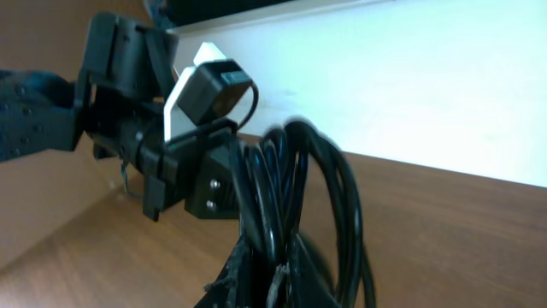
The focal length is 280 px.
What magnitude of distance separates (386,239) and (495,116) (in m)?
0.296

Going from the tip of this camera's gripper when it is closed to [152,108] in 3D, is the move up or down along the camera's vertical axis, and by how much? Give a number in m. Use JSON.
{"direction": "up", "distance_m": 0.075}

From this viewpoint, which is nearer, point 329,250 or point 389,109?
point 329,250

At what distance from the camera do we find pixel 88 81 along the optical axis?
0.755ft

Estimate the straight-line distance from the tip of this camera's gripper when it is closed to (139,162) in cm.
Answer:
17.1

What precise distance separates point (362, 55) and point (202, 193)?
1.638ft

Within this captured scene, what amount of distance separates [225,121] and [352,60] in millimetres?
448

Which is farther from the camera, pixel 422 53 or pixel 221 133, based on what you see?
pixel 422 53

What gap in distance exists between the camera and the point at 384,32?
53.2cm

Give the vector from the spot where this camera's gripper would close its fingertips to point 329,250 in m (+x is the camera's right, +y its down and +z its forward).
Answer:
(0.112, 0.152, 0.436)

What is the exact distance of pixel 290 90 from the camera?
0.770m

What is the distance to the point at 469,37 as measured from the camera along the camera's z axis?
1.491ft

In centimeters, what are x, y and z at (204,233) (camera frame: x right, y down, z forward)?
(-15.9, 19.3, 65.9)

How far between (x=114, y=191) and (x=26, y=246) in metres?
0.267

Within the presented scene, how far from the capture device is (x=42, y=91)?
22.0 cm

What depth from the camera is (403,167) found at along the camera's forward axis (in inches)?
25.89

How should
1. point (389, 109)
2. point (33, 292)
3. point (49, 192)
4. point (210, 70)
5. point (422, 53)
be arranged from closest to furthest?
point (210, 70) → point (422, 53) → point (389, 109) → point (33, 292) → point (49, 192)

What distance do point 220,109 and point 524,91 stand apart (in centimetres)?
51.7

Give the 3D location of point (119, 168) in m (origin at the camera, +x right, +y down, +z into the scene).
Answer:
(-0.525, 0.056, 0.952)

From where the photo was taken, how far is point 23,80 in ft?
0.719

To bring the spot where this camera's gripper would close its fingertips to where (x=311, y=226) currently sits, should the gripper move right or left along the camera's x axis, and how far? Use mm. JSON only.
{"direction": "right", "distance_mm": 86}

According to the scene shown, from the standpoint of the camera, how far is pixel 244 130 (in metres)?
1.019

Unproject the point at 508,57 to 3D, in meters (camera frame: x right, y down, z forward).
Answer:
(0.378, -0.152, 0.439)

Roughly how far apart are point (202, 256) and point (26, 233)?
1.914 ft

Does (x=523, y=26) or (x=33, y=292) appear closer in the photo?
(x=523, y=26)

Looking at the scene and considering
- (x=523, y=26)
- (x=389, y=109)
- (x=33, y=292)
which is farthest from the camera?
(x=33, y=292)

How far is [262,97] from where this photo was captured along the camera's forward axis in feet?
2.805
